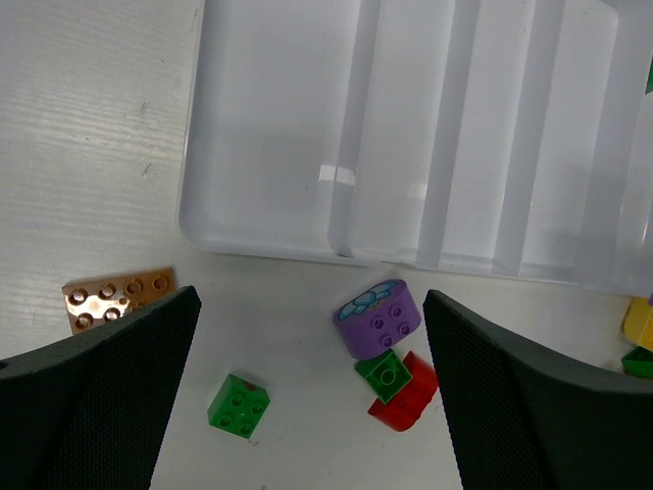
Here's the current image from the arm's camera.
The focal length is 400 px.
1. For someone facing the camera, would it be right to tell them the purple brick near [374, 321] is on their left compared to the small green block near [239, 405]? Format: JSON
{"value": "yes"}
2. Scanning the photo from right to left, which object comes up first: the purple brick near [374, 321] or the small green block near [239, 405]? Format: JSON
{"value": "the purple brick"}
